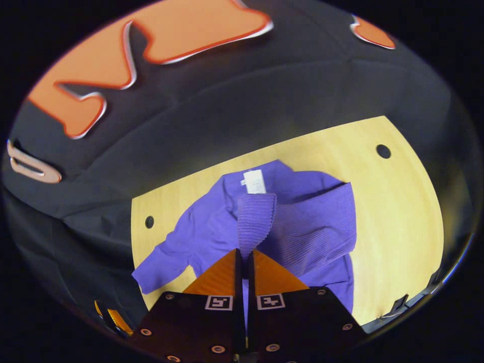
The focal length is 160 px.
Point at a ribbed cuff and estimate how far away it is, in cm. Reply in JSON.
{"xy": [255, 222], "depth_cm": 13.8}
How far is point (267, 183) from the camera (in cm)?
43.6
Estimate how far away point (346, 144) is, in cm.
40.1
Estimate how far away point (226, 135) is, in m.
0.36
